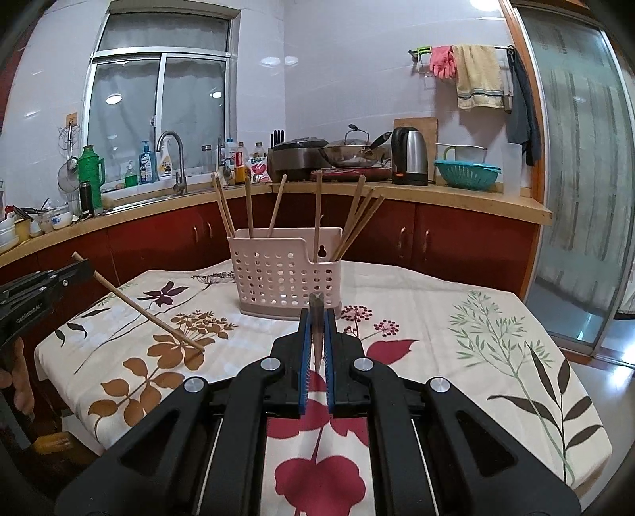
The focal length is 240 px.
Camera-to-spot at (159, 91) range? The camera is 107.5 cm from the spot at (159, 91).
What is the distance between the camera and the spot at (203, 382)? Roughly 6.6 cm.
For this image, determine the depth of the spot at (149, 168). The spot at (149, 168) sits about 111.3 cm away.
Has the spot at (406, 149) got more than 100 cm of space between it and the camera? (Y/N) N.
